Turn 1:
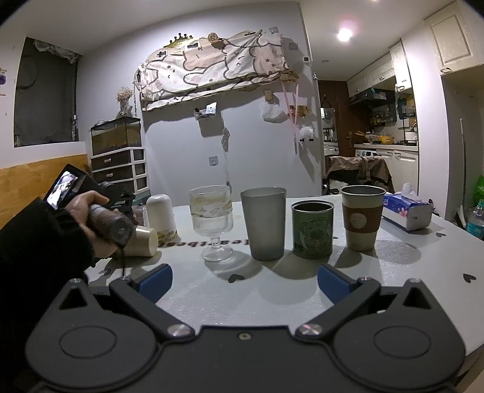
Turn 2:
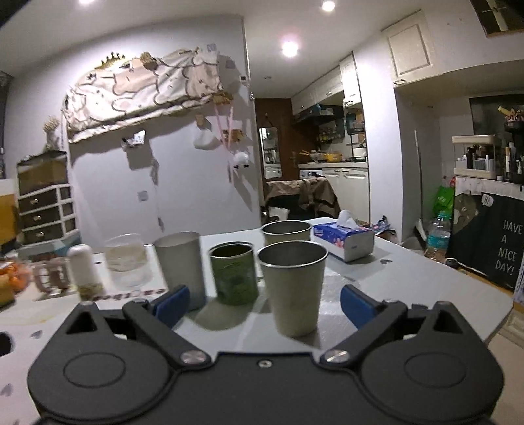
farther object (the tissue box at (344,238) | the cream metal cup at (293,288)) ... The tissue box
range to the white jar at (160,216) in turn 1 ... 477 mm
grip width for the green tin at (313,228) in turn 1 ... 68 mm
